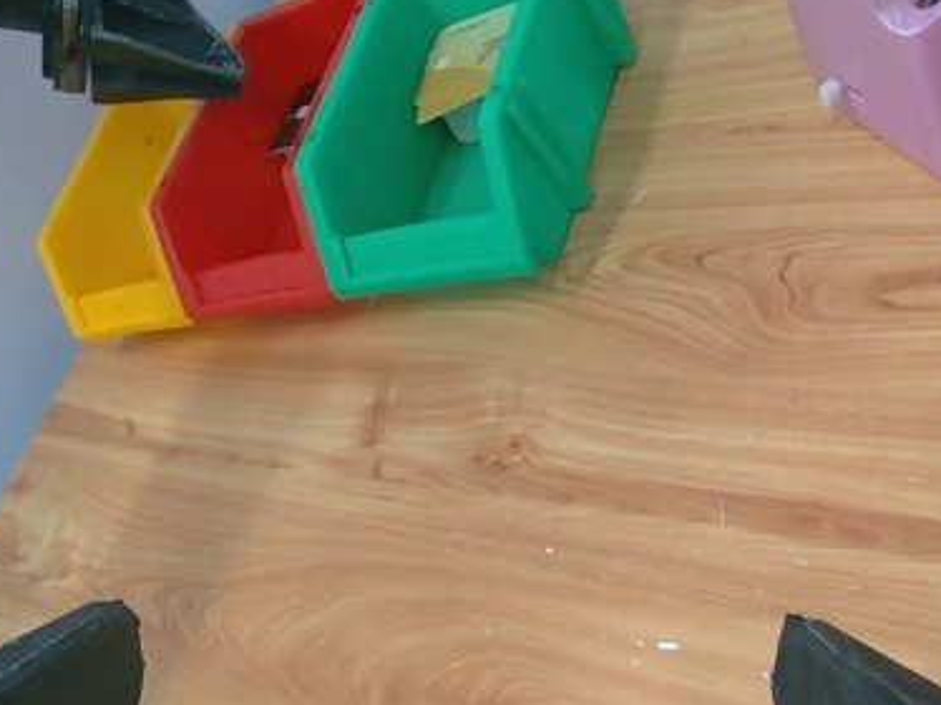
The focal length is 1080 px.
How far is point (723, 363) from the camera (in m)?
0.419
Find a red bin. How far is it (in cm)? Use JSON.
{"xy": [227, 207], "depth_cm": 61.9}
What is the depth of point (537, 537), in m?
0.434
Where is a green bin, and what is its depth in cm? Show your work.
Position in the image: (391, 200)
Opposite edges: (297, 157), (632, 58)
Size in the image = √((632 - 297)² + (157 - 58)²) = 349 px
True size ≈ 17.2 cm
Depth = focal length · true size / size in the image = 1080 · 17.2 / 349 = 53.2 cm
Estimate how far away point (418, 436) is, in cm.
50.1
